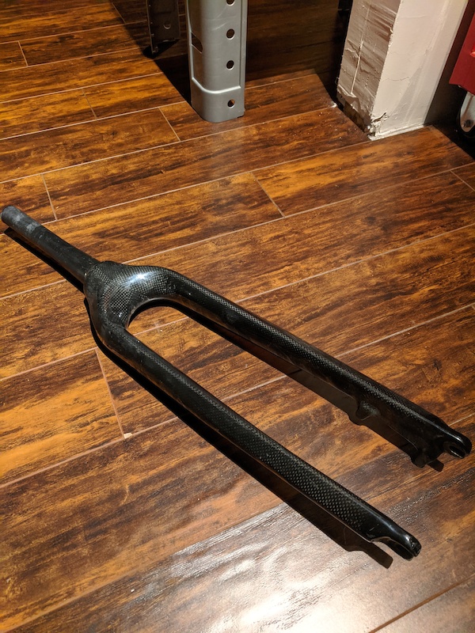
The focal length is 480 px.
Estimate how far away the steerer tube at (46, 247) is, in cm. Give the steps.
Opposite edges: (2, 211), (88, 271)
Real span ≈ 14.8 cm
Apparent span = √((88 − 2)² + (271 − 211)²) = 105 px
Depth = focal length × real span ÷ apparent span = 480 × 14.8 ÷ 105 = 67.7 cm
